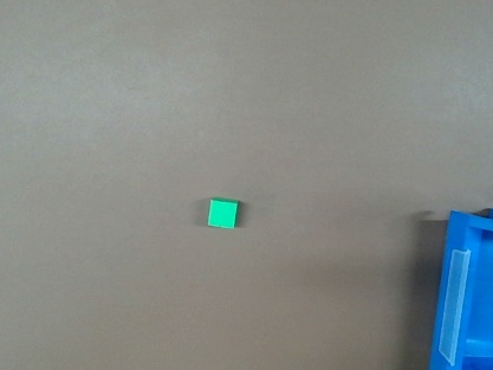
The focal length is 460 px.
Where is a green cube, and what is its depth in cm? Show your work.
Pixel: (222, 216)
Endpoints: (221, 228), (225, 198)
Apparent size = √((225 - 221)² + (228 - 198)²) = 30 px
Physical size ≈ 4.0 cm
Depth = focal length · physical size / apparent size = 460 · 4.0 / 30 = 61.3 cm
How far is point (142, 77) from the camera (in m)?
0.612
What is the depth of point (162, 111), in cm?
62.1
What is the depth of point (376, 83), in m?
0.604
